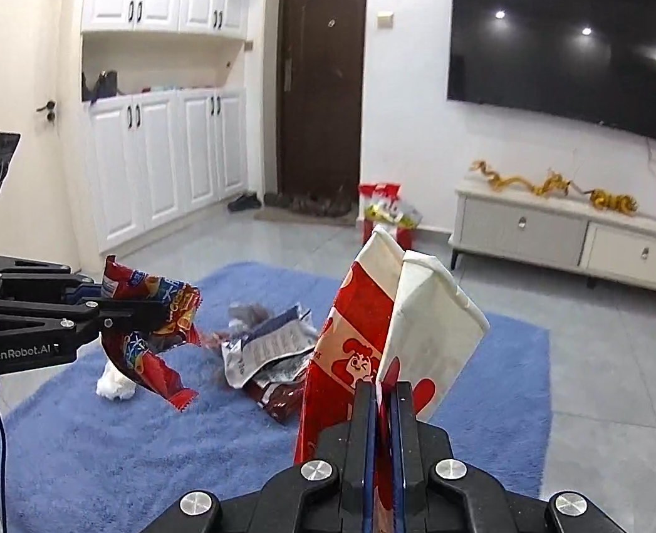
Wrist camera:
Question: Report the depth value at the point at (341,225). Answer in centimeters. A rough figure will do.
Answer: 250 centimeters

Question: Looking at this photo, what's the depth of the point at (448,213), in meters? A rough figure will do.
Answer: 2.03 meters

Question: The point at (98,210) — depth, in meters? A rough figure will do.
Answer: 1.87 meters

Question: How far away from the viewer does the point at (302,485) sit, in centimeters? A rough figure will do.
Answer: 7 centimeters

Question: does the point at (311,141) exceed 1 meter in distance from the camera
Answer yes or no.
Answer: yes

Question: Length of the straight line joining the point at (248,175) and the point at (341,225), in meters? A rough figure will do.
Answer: 1.05 meters

